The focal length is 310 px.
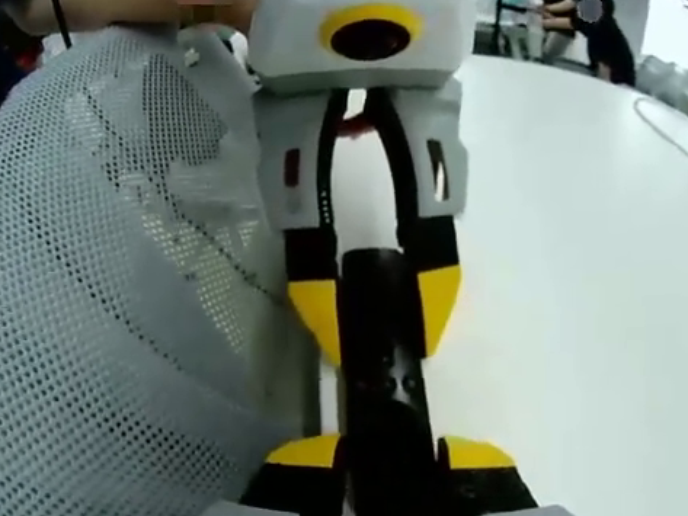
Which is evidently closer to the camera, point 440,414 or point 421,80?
point 421,80

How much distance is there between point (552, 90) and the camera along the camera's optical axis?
415 mm

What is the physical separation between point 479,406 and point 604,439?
0.262 ft

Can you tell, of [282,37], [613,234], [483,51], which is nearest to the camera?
[282,37]

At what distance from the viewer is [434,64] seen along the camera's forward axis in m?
0.092

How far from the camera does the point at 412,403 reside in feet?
0.404

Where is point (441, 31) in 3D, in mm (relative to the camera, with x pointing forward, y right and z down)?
(73, 26, -72)

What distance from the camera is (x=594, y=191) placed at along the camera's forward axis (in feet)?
0.724

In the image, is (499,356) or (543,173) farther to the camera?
(543,173)

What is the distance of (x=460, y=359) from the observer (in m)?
0.148

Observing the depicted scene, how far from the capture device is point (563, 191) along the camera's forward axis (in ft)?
0.735

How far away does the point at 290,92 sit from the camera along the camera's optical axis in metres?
0.115

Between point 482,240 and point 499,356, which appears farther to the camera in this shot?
point 482,240

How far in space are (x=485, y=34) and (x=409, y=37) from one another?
2189mm

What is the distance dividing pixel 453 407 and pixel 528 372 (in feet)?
0.154

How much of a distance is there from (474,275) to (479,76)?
470 mm

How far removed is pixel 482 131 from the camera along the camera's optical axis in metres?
0.302

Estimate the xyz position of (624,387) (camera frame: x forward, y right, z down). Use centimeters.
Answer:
(11.1, 16.2, 7.2)

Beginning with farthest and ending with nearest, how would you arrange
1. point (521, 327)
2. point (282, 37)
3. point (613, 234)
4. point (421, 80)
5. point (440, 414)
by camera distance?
1. point (613, 234)
2. point (521, 327)
3. point (440, 414)
4. point (421, 80)
5. point (282, 37)

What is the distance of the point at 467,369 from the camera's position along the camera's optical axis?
14.3 cm

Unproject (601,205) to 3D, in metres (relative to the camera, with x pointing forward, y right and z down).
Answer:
(0.207, 0.232, -0.057)

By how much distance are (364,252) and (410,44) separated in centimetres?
12.1

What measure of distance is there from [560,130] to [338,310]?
1.246ft
